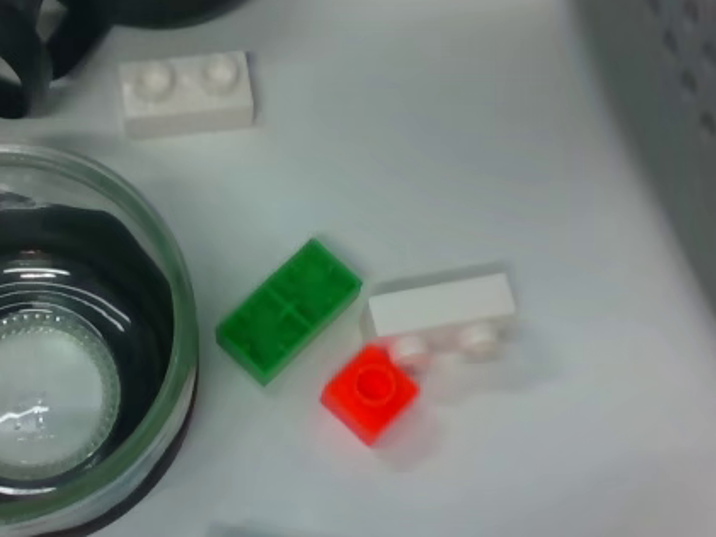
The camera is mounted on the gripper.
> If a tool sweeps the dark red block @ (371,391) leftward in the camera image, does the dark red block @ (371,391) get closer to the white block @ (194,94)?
yes
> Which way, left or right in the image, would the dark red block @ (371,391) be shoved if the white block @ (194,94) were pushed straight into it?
right
